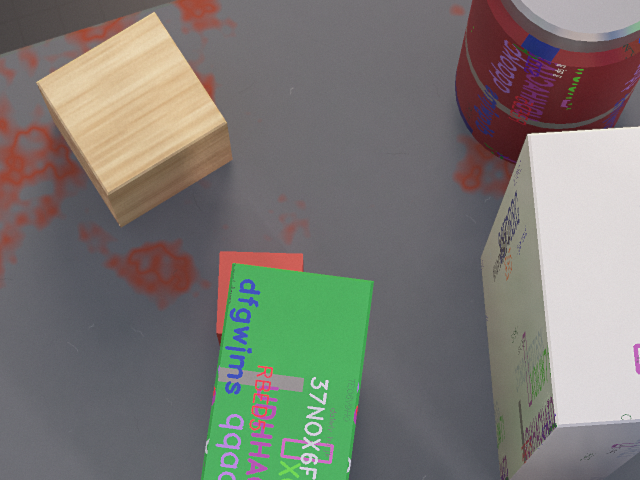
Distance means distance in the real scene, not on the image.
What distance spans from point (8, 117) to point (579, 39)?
25.3 cm

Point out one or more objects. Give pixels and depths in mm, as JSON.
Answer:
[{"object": "cube", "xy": [137, 119], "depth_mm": 713}]

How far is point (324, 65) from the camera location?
771 mm

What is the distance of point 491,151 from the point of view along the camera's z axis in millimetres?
755

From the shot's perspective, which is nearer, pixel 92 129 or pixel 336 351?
pixel 336 351

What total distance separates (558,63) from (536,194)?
7.0 cm

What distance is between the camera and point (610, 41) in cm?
62.0

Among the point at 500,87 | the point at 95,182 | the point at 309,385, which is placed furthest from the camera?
the point at 95,182

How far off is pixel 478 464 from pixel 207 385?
10.7 cm

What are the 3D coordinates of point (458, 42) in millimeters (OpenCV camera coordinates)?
(55, -78, 774)

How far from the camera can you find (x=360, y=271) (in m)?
0.752

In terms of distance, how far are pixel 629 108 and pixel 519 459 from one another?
0.171 meters

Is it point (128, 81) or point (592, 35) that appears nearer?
point (592, 35)

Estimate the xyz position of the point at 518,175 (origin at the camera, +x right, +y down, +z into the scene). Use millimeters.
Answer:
(63, -20, 616)

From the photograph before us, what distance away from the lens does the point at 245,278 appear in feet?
1.874

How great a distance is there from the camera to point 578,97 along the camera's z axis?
2.188 feet

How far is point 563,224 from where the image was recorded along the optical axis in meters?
0.580

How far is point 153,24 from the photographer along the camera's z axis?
72.1 centimetres
